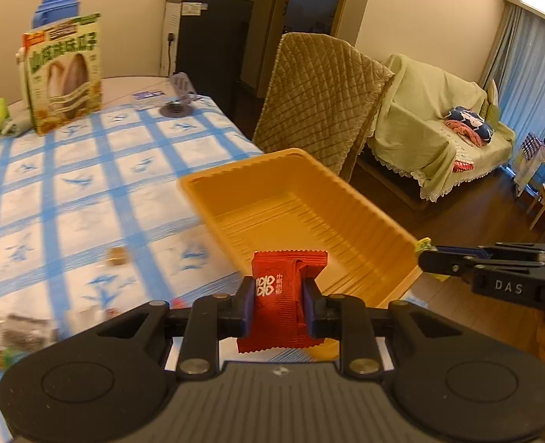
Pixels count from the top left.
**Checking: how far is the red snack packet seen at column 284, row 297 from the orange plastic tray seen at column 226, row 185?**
289 millimetres

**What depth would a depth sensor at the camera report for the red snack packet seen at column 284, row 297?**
124 millimetres

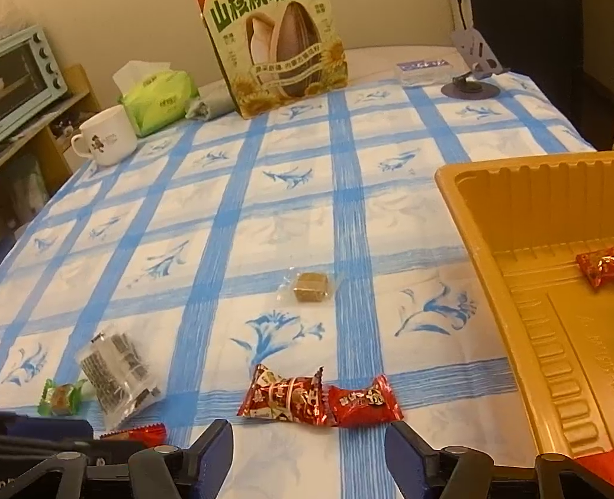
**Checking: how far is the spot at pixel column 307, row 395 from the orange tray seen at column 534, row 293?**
170 millimetres

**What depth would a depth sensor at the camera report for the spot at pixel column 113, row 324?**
355 millimetres

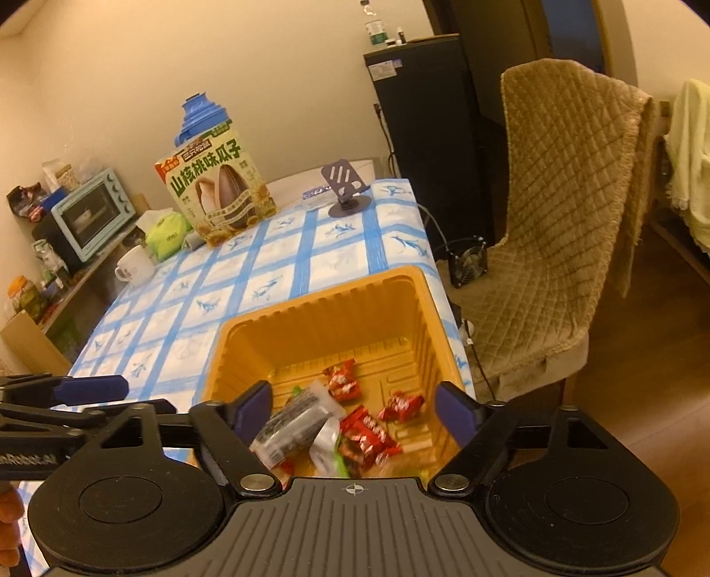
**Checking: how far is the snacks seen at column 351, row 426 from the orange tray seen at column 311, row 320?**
123 millimetres

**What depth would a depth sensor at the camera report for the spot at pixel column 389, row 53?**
761 millimetres

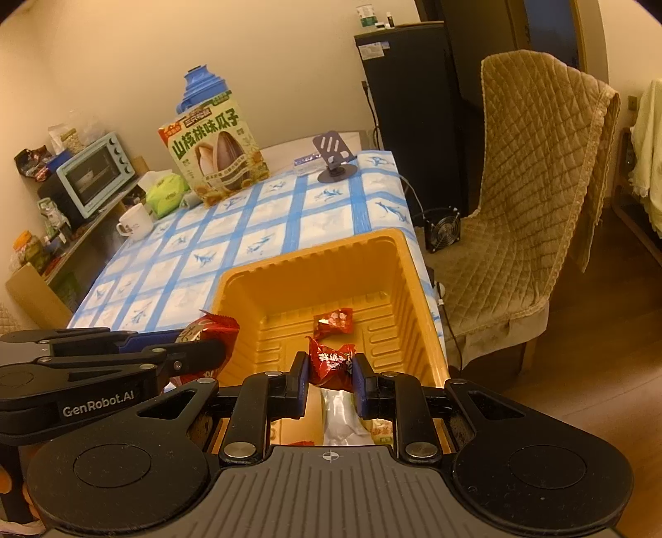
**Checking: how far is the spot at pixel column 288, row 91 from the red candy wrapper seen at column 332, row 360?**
1341 millimetres

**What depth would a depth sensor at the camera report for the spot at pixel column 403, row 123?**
931 millimetres

